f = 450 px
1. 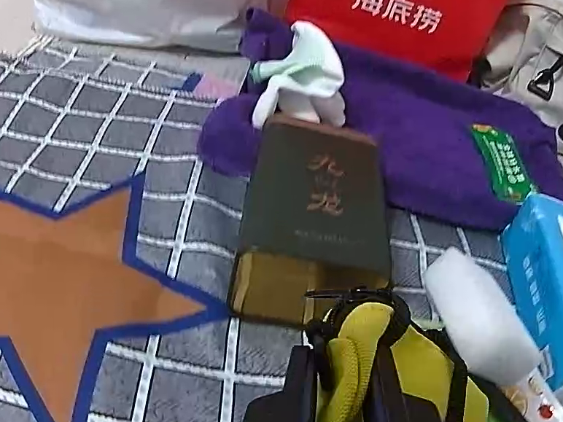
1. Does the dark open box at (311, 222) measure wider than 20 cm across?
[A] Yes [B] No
B
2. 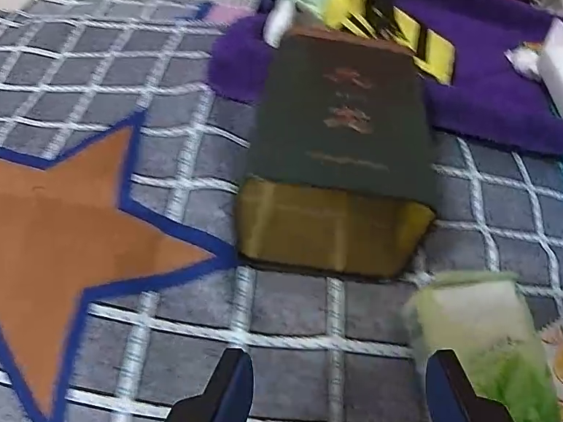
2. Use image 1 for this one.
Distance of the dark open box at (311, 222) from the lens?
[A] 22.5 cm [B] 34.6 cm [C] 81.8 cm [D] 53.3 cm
A
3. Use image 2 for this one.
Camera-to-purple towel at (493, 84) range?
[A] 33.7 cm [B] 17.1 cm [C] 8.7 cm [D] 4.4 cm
A
